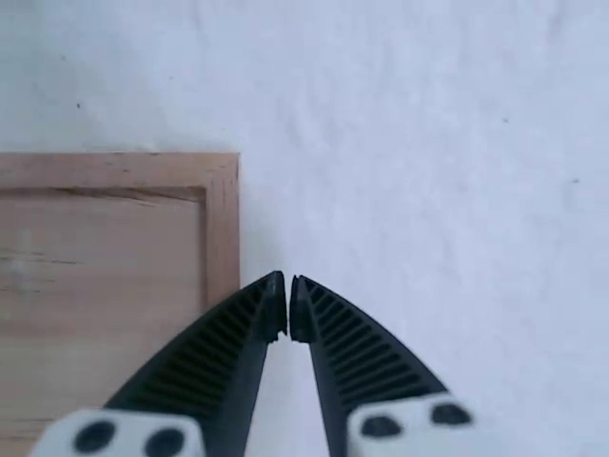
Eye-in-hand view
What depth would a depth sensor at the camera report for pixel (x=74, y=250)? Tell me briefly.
The camera depth at pixel (x=74, y=250) is 12.1 cm.
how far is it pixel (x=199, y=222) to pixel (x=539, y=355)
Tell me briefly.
Pixel (x=199, y=222) and pixel (x=539, y=355) are 12.5 cm apart.
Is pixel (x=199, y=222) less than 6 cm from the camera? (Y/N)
N
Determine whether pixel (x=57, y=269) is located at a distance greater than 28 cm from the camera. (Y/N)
N
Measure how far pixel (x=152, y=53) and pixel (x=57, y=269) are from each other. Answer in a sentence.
The segment joining pixel (x=152, y=53) and pixel (x=57, y=269) has a length of 6.6 cm.
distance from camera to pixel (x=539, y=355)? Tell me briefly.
From the lens, pixel (x=539, y=355) is about 15.3 cm away.
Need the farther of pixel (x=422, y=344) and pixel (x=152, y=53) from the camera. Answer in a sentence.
Comparing pixel (x=152, y=53) and pixel (x=422, y=344), the more distant object is pixel (x=422, y=344).
